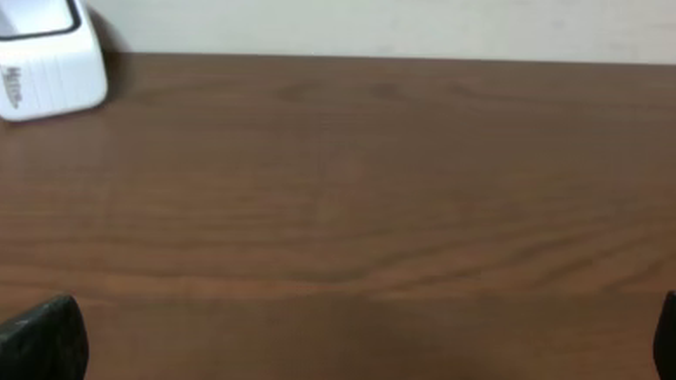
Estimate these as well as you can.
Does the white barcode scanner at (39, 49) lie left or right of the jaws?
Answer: Left.
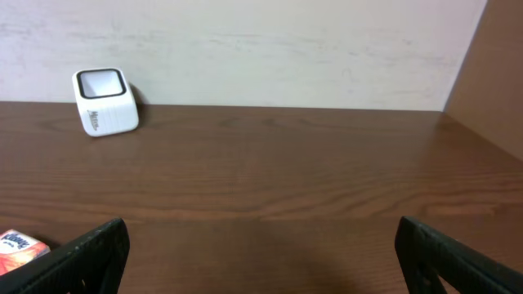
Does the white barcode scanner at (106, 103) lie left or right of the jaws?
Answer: Left.
